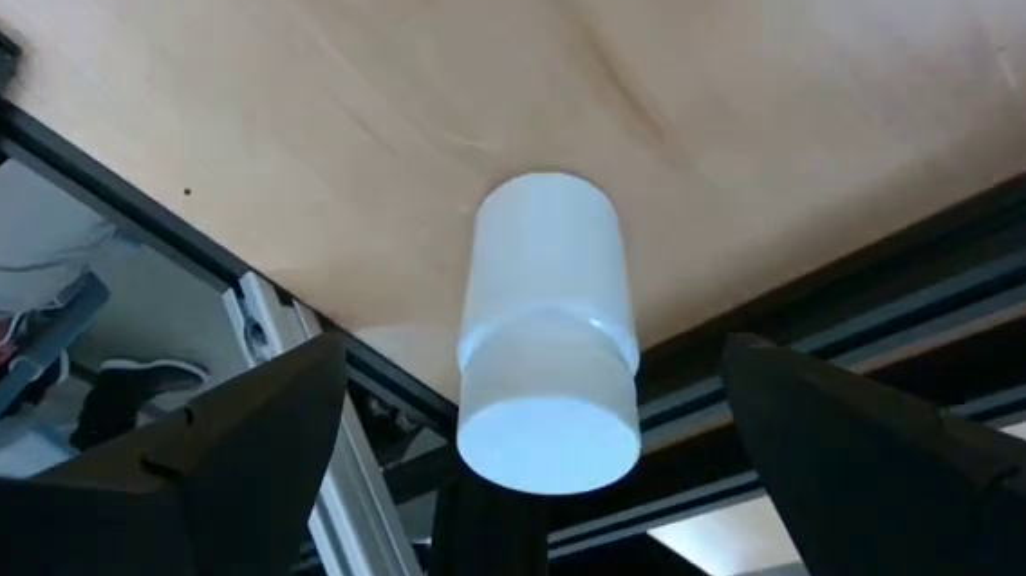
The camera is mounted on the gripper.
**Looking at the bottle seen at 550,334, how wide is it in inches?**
1.5 in

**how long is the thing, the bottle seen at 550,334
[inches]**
3.2 in

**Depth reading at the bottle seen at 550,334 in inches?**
4.9 in

